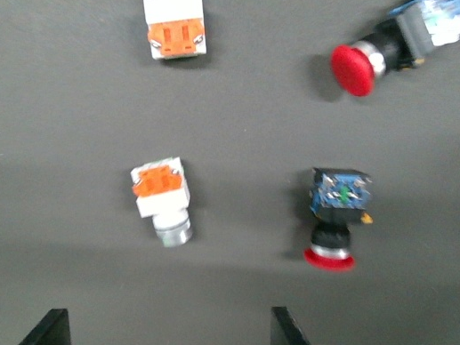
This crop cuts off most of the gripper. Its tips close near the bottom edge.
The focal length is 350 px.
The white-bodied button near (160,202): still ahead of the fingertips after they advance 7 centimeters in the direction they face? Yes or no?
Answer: yes
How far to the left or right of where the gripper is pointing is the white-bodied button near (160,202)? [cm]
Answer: Around 1.4 centimeters to the left.
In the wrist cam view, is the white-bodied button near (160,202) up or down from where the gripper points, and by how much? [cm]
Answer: It's 5.3 centimeters up.
